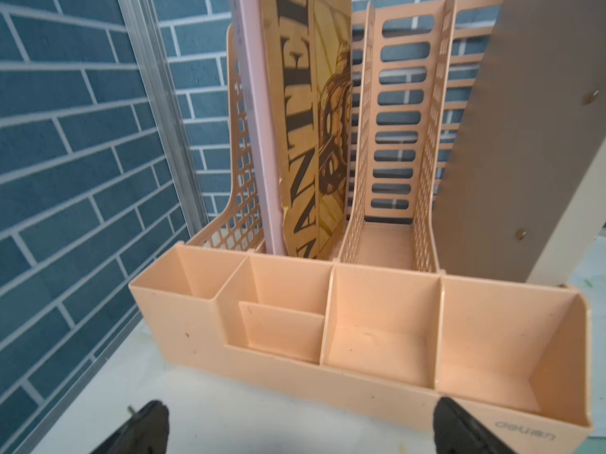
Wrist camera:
**Question:** Depth estimate for the peach file organizer at (361, 324), please.
**Answer:** The estimated depth of the peach file organizer at (361, 324) from the camera is 0.243 m.

**Question:** Depth reading at the spot at pixel (520, 105)?
**Answer:** The distance between the lens and the spot at pixel (520, 105) is 0.235 m.

**Question:** Now find how far the peach file organizer at (361, 324) is from the spot at pixel (283, 105).
**Answer:** Between the spot at pixel (283, 105) and the peach file organizer at (361, 324), the distance is 0.185 m.

